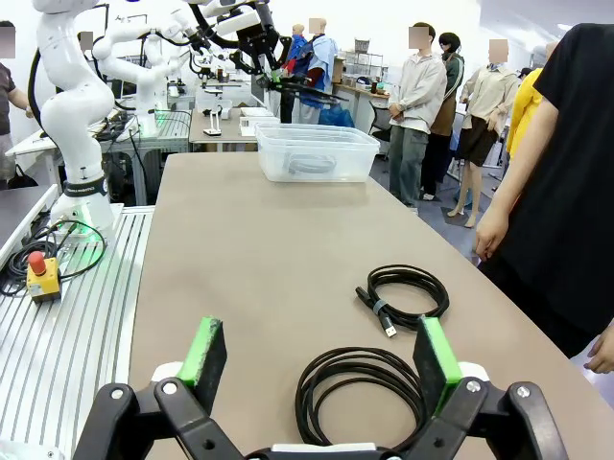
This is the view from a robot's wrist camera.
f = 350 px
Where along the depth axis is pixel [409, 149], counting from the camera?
The depth is 2.375 m.
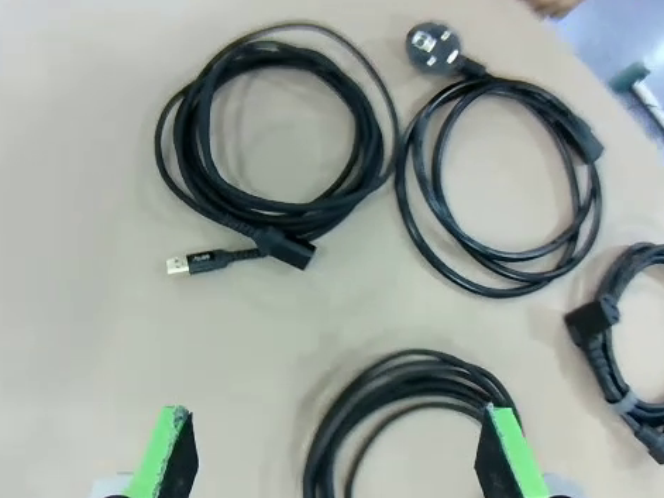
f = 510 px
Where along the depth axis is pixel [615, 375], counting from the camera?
The depth is 0.320 m.
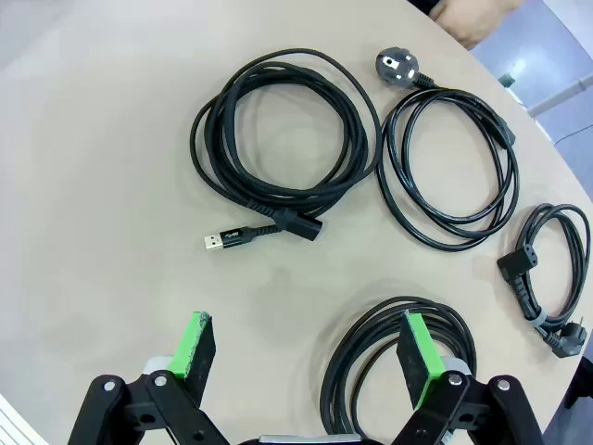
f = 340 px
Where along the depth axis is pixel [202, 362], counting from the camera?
The depth is 0.115 m.
